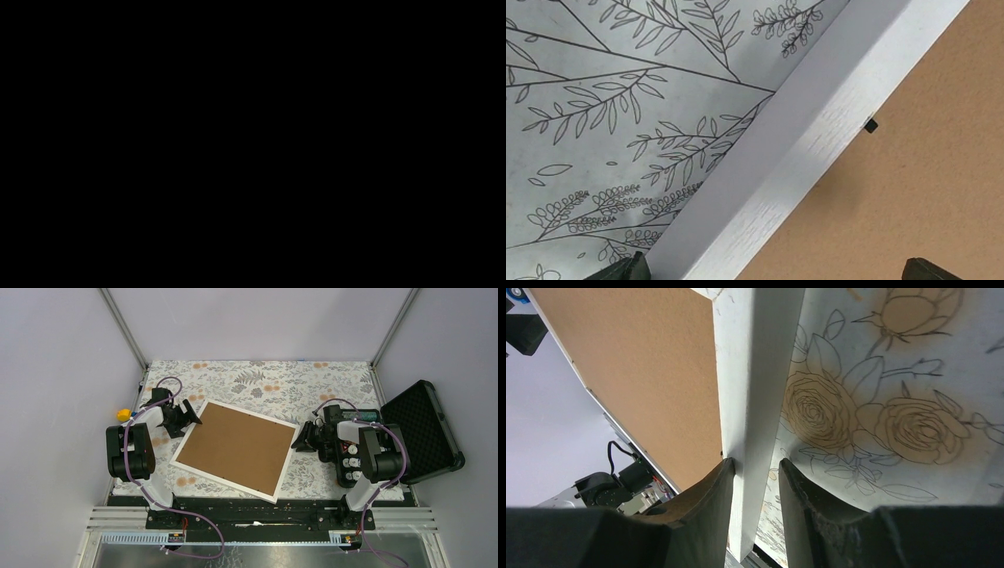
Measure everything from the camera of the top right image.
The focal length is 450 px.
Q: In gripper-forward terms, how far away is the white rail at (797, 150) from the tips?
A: 2 cm forward.
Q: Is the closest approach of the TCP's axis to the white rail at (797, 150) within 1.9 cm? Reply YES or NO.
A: NO
